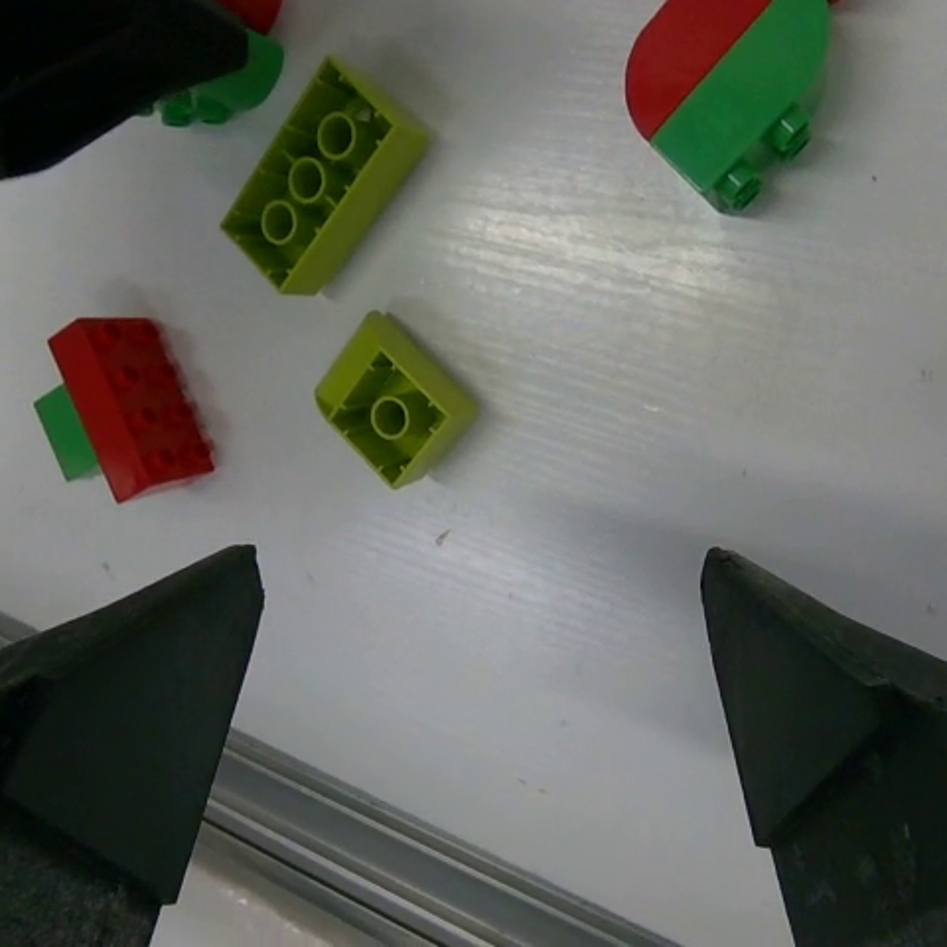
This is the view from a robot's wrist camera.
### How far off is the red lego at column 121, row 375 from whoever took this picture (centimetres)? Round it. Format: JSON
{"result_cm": 26}

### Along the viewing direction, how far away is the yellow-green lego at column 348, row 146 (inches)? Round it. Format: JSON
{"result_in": 9}

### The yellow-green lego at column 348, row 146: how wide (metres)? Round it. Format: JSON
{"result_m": 0.04}

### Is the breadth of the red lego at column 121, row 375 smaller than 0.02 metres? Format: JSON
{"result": false}

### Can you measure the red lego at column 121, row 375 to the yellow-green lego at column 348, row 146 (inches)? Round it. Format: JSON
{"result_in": 4}

